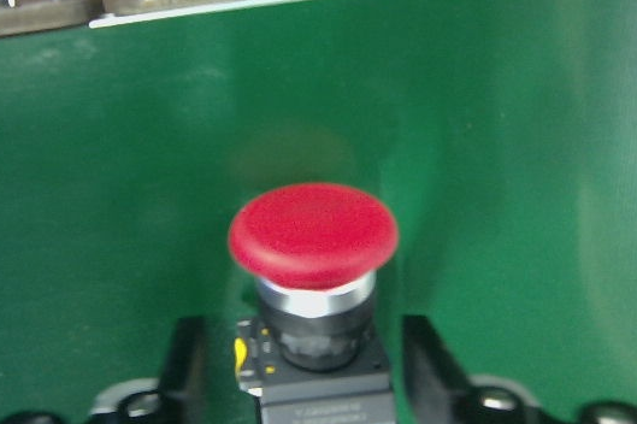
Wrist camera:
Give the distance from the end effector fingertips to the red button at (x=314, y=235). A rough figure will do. About 5 centimetres
